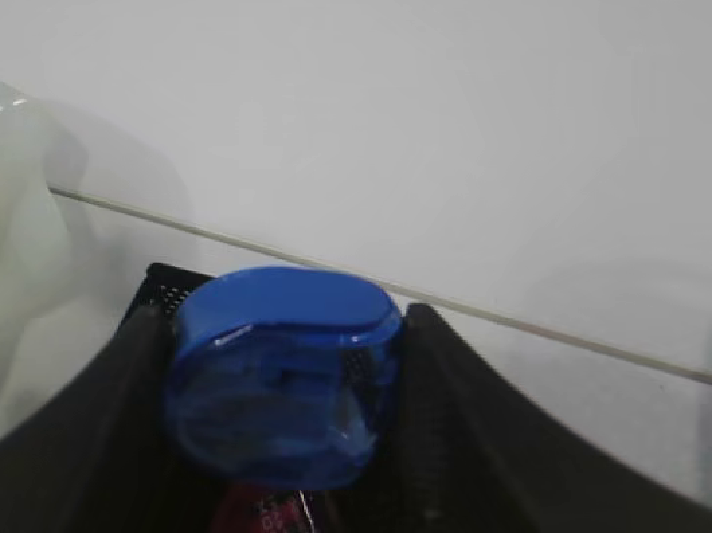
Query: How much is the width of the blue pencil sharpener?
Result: 37 mm
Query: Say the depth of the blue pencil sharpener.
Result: 109 mm
